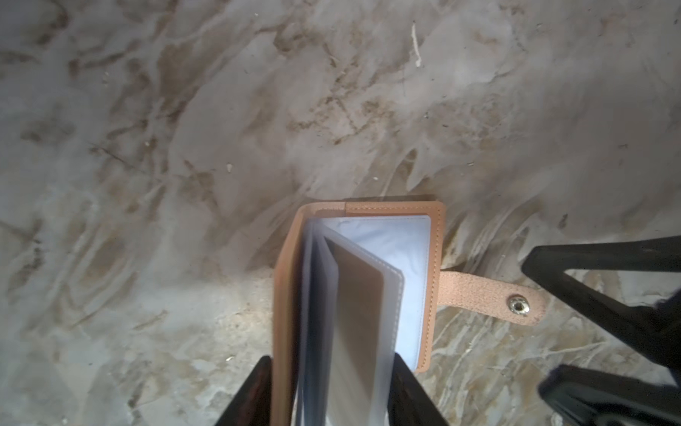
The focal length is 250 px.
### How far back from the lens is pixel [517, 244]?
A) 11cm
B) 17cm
B)

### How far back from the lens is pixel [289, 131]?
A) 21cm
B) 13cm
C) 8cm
B)

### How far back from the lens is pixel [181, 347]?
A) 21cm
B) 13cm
B)

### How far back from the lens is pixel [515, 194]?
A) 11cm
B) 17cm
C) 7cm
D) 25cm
B)

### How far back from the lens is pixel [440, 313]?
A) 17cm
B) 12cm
A)

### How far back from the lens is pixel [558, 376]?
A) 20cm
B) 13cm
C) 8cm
C)

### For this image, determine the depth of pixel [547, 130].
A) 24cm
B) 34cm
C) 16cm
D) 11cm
C)

